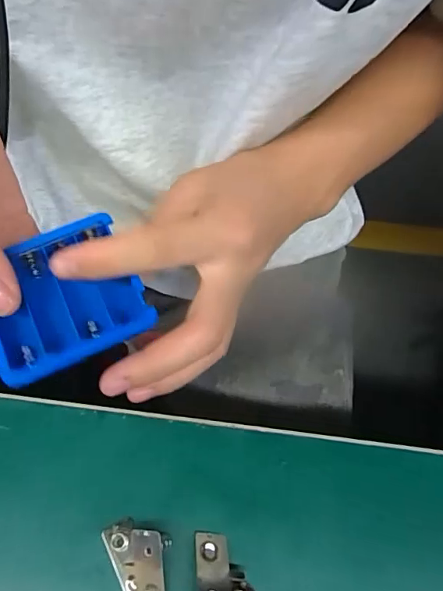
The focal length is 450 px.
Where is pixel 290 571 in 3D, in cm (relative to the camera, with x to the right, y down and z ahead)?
(2.7, 10.9, 17.9)

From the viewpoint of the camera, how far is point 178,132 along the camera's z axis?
1.001 ft

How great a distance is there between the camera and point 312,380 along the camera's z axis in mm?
320

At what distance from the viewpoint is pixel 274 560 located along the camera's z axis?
0.18m

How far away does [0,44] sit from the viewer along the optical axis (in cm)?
21.6

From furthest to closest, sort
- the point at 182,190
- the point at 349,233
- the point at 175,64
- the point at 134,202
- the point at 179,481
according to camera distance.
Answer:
1. the point at 349,233
2. the point at 134,202
3. the point at 175,64
4. the point at 182,190
5. the point at 179,481

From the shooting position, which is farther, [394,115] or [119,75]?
[394,115]

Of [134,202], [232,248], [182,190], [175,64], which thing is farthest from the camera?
[134,202]

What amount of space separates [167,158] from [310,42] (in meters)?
0.14

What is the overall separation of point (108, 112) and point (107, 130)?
1.1 cm

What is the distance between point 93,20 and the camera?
0.792 feet

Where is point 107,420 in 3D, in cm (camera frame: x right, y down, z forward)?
(-5.1, 5.5, 19.4)

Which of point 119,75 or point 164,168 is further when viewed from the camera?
point 164,168

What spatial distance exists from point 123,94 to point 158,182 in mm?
63

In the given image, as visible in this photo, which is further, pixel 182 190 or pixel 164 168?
pixel 164 168

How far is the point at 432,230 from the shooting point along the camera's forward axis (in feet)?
3.47

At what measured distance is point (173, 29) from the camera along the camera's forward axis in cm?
23.3

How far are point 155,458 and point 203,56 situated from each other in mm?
213

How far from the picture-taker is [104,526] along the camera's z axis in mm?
176

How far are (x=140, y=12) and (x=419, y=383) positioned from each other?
3.325ft

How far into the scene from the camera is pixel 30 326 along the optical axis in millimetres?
195

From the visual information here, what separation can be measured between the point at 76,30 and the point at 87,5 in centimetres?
1.6

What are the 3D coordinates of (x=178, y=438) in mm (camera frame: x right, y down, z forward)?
(-19, 62, 194)
